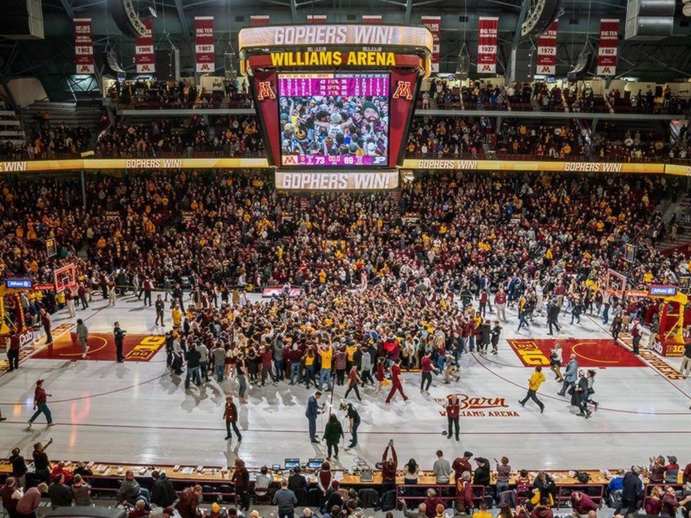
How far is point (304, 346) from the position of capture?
17934mm

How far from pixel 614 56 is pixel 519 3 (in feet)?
30.8

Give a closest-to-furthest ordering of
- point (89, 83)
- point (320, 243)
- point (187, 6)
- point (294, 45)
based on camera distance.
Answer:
point (294, 45) < point (320, 243) < point (187, 6) < point (89, 83)

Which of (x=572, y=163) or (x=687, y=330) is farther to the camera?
(x=572, y=163)

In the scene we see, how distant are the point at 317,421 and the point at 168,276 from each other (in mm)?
14213

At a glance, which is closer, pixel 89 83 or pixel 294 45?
pixel 294 45

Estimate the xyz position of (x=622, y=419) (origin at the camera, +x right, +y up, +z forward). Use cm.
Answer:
(761, -443, 1649)

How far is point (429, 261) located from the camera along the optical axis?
29385 mm

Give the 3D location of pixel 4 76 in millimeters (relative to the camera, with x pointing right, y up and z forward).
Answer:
(-21053, 11244, 37320)

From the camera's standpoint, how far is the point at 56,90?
42219 mm

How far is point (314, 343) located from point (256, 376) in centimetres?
206

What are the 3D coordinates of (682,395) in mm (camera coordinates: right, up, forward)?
(10197, -4121, 18094)

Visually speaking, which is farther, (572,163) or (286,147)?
(572,163)

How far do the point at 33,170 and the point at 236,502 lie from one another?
28.2 meters

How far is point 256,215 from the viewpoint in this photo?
108 ft

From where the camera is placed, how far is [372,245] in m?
29.5

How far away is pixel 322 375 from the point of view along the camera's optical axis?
695 inches

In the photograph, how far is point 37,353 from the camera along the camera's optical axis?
20.9 meters

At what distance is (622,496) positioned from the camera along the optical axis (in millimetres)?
12144

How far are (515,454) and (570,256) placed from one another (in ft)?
57.2

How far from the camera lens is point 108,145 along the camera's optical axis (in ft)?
116

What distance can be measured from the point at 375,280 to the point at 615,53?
16.9m

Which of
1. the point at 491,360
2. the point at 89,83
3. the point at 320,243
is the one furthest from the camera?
the point at 89,83
